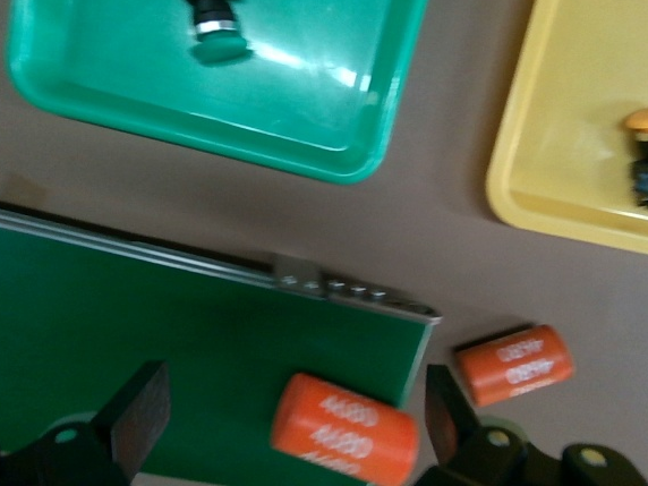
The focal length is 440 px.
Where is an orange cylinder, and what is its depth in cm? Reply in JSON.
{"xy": [329, 426], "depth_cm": 27.7}
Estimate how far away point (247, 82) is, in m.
0.315
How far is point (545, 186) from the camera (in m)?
0.350
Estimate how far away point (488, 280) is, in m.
0.365
